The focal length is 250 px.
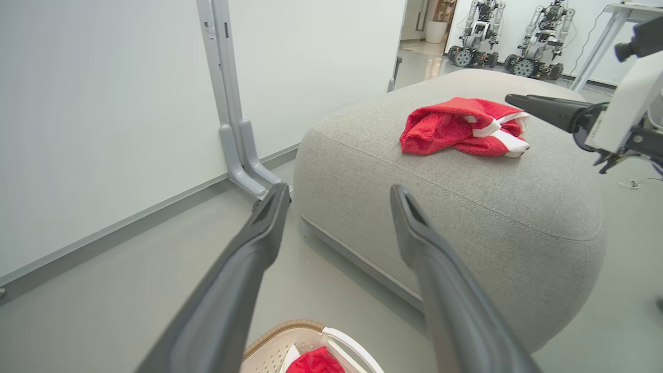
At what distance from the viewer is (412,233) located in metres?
0.081

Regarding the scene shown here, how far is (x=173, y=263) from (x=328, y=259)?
38.2cm

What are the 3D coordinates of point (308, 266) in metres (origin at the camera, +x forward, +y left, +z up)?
(0.635, 0.058, -0.224)

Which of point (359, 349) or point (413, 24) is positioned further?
point (413, 24)

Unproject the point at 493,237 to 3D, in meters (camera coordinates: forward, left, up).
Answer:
(0.343, -0.221, -0.082)

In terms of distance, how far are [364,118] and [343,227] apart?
230 millimetres

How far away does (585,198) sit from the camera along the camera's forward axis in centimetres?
35.6

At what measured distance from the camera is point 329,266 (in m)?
0.639

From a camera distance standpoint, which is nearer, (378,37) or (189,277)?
(189,277)

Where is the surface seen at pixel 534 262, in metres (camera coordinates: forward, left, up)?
(0.322, -0.264, -0.112)

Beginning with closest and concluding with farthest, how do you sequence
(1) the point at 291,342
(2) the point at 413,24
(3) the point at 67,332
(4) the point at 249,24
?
(1) the point at 291,342 < (3) the point at 67,332 < (4) the point at 249,24 < (2) the point at 413,24

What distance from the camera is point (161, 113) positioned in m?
0.596

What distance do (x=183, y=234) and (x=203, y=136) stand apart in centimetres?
27.7

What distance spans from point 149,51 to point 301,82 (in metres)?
0.477

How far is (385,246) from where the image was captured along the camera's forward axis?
1.514 feet

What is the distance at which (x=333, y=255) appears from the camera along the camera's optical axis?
66.8 centimetres

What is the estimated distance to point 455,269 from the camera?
0.067 m

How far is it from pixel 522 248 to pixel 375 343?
0.334 meters

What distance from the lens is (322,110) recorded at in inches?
41.88

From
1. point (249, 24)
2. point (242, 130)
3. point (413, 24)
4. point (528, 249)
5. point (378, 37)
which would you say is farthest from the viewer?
point (413, 24)

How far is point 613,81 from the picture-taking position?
2.891 m

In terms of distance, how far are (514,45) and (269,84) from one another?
12.729 feet

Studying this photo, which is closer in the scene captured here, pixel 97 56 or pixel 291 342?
pixel 291 342
